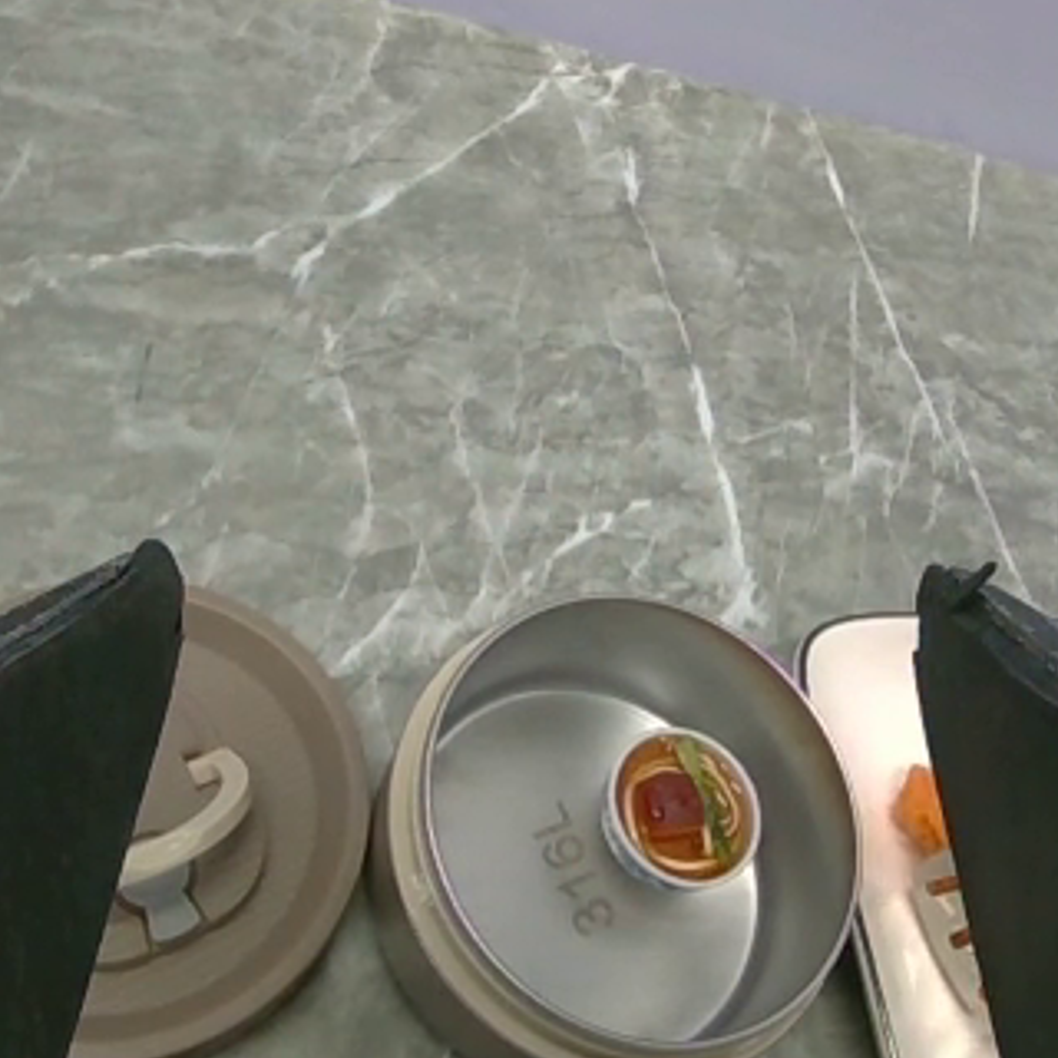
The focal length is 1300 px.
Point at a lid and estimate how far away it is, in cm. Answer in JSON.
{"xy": [243, 864], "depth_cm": 29.8}
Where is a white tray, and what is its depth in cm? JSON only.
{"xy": [934, 1039], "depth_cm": 32.1}
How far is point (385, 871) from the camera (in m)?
0.293
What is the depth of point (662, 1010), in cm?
31.9
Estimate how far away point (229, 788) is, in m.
0.292
